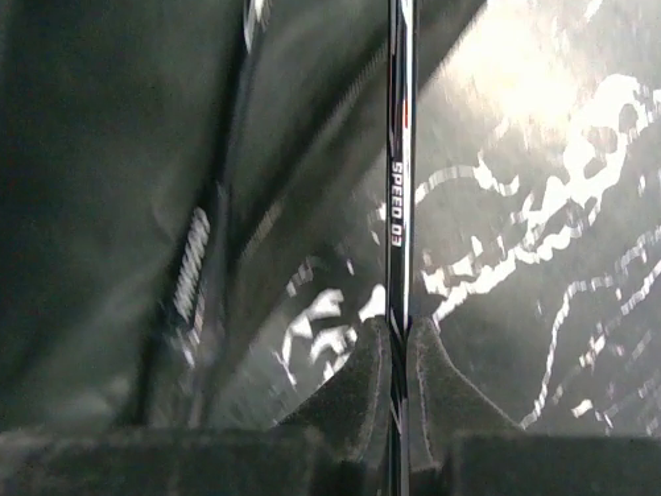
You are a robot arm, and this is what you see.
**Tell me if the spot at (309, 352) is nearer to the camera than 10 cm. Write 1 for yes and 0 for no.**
0

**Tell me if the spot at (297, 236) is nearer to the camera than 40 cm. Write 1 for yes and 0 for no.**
1

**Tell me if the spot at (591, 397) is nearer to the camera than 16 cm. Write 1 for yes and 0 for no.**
0

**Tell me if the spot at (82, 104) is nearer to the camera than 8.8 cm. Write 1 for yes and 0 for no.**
0

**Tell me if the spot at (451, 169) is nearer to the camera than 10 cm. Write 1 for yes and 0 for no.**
0

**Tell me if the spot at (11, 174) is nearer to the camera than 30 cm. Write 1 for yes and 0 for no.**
1

